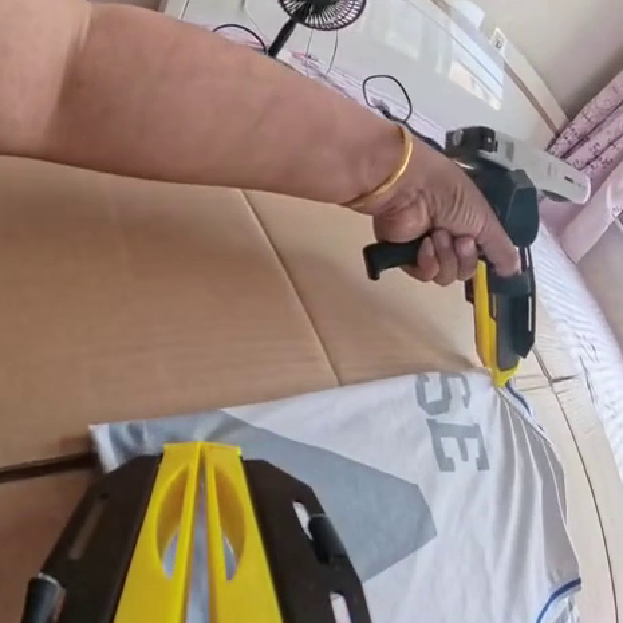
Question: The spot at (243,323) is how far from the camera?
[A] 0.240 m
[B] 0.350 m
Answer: B

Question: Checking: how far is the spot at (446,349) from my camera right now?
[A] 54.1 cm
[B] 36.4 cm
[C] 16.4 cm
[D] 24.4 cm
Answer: A

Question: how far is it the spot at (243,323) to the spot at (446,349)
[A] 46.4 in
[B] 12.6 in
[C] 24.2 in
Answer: B

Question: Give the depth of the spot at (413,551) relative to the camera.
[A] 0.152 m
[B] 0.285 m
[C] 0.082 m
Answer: B

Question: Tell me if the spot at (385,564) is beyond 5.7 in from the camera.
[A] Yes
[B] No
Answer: A

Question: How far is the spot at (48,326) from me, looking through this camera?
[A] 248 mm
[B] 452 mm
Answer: A

